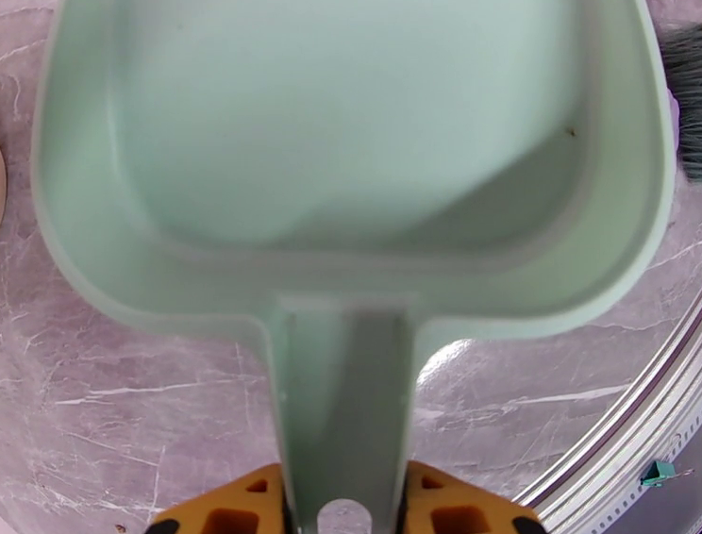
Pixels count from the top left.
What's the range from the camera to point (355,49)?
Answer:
3.1 in.
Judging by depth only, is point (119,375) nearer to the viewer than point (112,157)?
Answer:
No.
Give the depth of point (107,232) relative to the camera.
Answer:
3.0 in.
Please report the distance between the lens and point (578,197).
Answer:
3.2 in.
